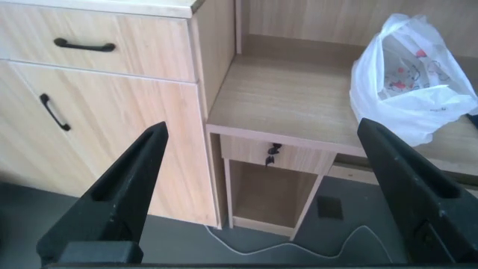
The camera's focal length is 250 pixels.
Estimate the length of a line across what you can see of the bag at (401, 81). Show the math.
Actual size ≈ 23.6 cm
Opposite edges: (373, 37), (433, 132)
Size in the image = √((433 - 373)² + (132 - 37)²) = 112 px
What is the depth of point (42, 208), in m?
1.00
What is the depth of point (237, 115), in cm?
54.0
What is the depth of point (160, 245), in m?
0.93
